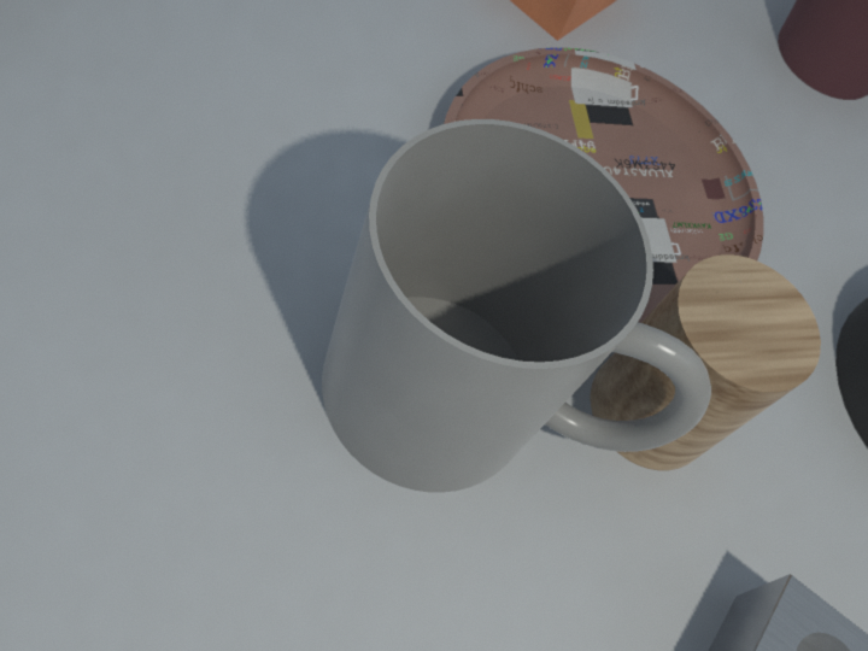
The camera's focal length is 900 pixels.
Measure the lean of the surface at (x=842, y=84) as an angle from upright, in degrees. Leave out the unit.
8
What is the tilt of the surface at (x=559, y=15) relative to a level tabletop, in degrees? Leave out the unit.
90
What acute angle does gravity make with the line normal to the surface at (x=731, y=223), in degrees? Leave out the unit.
28
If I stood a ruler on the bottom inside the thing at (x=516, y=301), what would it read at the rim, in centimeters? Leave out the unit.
9.6
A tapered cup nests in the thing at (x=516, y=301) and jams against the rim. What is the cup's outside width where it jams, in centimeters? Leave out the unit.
7.4
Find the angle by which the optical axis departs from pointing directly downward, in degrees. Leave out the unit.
32
